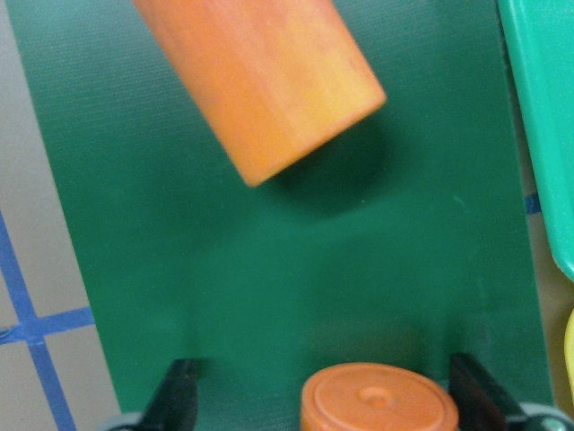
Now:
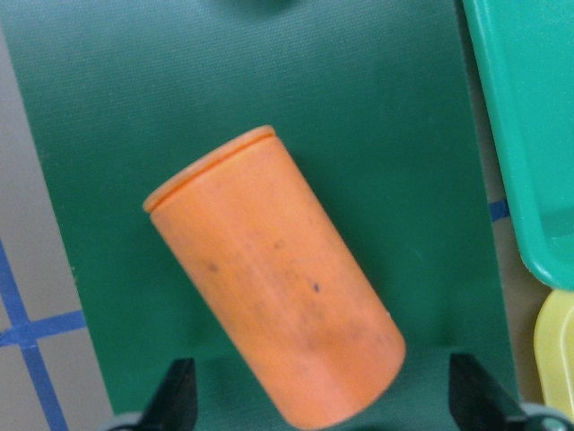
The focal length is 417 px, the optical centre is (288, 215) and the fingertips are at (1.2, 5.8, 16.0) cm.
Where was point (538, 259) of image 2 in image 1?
[571, 257]
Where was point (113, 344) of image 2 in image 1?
[120, 342]
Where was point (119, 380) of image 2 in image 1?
[125, 379]
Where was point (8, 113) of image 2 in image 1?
[15, 102]
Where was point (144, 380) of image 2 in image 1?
[148, 379]
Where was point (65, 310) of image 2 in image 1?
[72, 307]
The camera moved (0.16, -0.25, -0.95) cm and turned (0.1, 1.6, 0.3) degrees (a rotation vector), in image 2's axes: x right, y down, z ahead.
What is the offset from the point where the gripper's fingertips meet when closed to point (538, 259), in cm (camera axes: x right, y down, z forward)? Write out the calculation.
Match in image 1: (571, 257)
Lens distortion: small
With the camera's turn undone = (571, 257) rotated by (-0.1, -1.6, -0.3) degrees = (555, 256)
Disparity in x = 555 − 538 = 17 px
Pixels from centre = 555 − 288 = 267 px
Depth = (focal length × move right − pixels from centre × move ahead) / disparity = (417 × 0.16 − 267 × (-0.95)) / 17 = (66.72 − (-253.65)) / 17 = 320.37 / 17 = 18.8 cm
Right of the camera = (x − centre x) × depth / focal length = (538 − 288) × 18.8 / 417 = 11.3 cm
Down from the camera = (y − centre y) × depth / focal length = (259 − 215) × 18.8 / 417 = 2.0 cm
From the fingertips = (right, down, depth) − fingertips = (11.3, 2.0, 18.8) − (1.2, 5.8, 16.0) = (10.1, -3.8, 2.8) cm
Is that point where the fingertips would close? no
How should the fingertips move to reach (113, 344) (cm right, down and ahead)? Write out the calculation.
Match in image 1: (120, 342)
Lens distortion: small
With the camera's turn undone = (120, 342) rotated by (-0.1, -1.6, -0.3) degrees = (107, 345)
Disparity in x = 107 − 113 = -6 px, too small to triangulate
Estimated depth ≈ 15.1 cm
Right of the camera = (x − centre x) × depth / focal length = (113 − 288) × 15.1 / 417 = -6.3 cm
Down from the camera = (y − centre y) × depth / focal length = (344 − 215) × 15.1 / 417 = 4.7 cm
From the fingertips = (right, down, depth) − fingertips = (-6.3, 4.7, 15.1) − (1.2, 5.8, 16.0) = (-7.5, -1.1, -0.9) cm
Is that point where the fingertips would close? no
